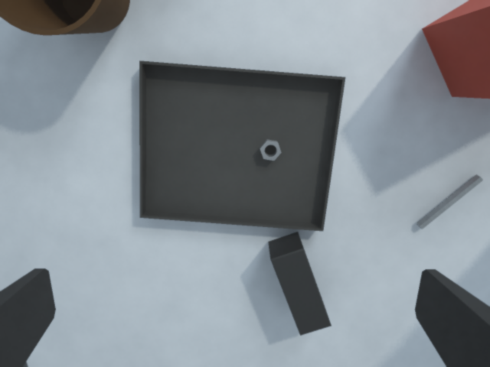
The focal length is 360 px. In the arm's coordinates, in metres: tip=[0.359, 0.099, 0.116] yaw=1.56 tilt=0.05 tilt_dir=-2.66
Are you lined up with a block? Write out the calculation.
Block: pixel (298, 284)
Spot straight below the gripper: (244, 156)
Offset right in the image ≈ 0.048 m
Offset up in the image ≈ -0.104 m
Image right, in the arm's axes = (cos(yaw), sin(yaw)) = (cos(1.56), sin(1.56)) = (0.011, 1.000)
Image up, in the arm's axes = (-sin(yaw), cos(yaw)) = (-1.000, 0.011)
Move = offset right · image right + offset up · image up = 0.048 · (0.011, 1.000) + (-0.104) · (-1.000, 0.011) = (0.105, 0.047) m
Target = tip + move = (0.359, 0.099) + (0.105, 0.047) = (0.464, 0.146) m
Length of the move = √(0.105² + 0.047²) = 0.115 m
Lined up (within 0.02 m)? 0.115 ≥ 0.02, so no
